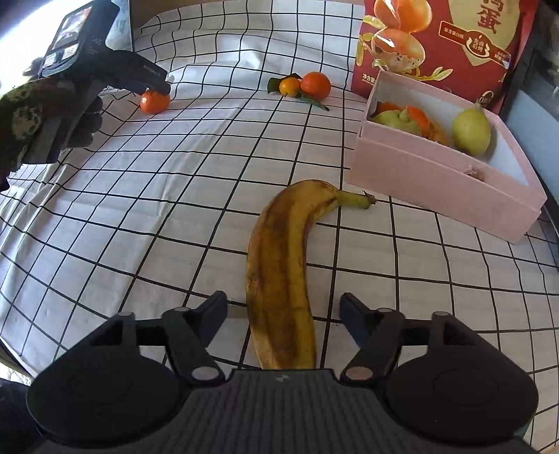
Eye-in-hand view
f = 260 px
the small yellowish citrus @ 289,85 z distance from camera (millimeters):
343
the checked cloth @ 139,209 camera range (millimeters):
215
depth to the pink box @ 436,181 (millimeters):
192
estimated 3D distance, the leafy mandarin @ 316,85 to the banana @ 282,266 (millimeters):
304
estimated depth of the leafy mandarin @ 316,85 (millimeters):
326
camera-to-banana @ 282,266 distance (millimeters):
131
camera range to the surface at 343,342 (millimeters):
146
